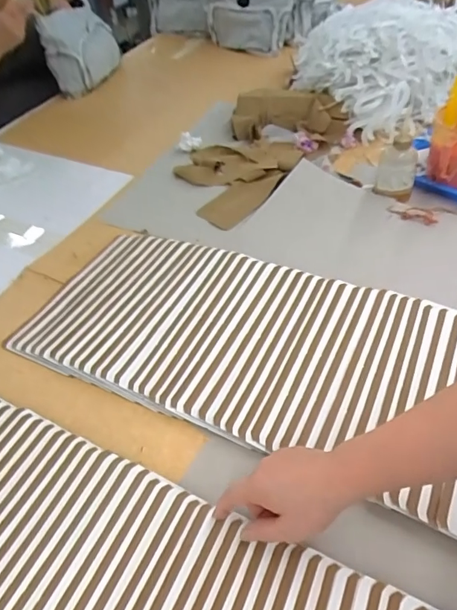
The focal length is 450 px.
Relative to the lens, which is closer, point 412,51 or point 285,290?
point 285,290

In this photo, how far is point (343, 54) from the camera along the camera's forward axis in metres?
0.947

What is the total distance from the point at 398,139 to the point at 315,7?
0.851m

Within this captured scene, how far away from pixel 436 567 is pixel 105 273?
1.922 ft

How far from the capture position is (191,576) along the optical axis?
42.5 cm

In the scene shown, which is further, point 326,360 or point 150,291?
point 150,291

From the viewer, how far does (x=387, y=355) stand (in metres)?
0.594

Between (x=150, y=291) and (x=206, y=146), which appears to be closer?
(x=150, y=291)

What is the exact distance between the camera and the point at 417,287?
754 millimetres

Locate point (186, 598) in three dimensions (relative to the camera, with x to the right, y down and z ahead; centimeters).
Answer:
(-3.9, 27.1, 41.4)

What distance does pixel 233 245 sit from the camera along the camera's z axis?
2.550ft

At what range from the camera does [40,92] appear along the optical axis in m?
1.282

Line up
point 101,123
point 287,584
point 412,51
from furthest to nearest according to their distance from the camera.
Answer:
point 101,123, point 412,51, point 287,584

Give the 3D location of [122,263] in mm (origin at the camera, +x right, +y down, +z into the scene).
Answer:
(-177, -69, 749)

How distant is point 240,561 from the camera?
426 millimetres

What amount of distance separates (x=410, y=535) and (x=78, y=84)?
3.896 ft

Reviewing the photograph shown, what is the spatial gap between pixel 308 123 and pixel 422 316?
552mm

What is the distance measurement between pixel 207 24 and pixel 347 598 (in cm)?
145.1

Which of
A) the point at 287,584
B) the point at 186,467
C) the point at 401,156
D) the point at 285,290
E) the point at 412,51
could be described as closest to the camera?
the point at 287,584

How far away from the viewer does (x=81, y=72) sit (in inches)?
44.11

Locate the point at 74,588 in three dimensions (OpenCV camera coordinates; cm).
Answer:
(-14.7, 27.0, 42.7)

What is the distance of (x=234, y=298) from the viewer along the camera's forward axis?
67.4 centimetres

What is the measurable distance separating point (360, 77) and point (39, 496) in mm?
934
